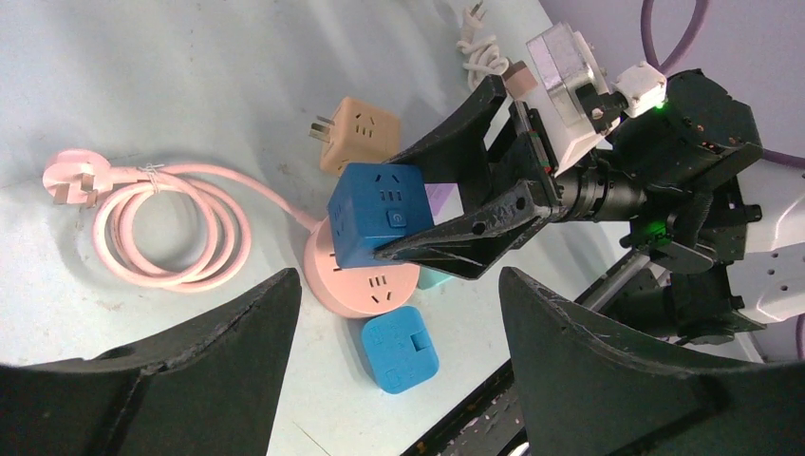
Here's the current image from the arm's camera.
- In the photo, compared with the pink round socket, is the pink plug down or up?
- up
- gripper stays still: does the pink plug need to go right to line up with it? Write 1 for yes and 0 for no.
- 1
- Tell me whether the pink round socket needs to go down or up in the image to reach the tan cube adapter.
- up
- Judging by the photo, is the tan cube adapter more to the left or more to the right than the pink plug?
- right
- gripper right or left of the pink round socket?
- right
